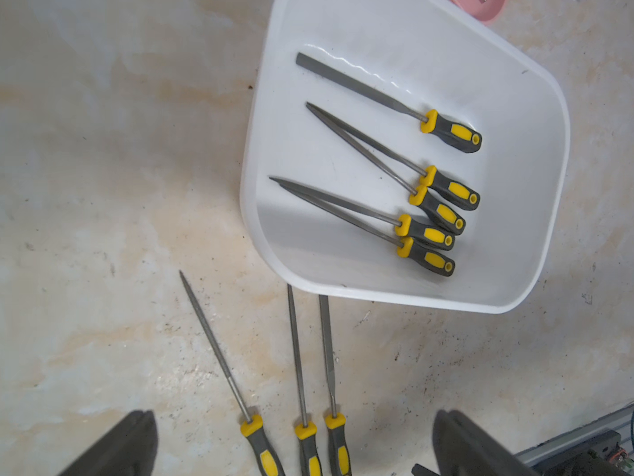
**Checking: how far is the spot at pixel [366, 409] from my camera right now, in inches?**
10.6 in

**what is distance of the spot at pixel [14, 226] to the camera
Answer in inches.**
5.6 in

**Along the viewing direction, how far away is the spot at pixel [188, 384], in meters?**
0.194 m

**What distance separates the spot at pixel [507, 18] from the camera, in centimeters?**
29.9 cm

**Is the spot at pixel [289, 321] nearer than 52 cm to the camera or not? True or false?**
true

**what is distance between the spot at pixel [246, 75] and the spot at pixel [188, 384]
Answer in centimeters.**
19.8 cm

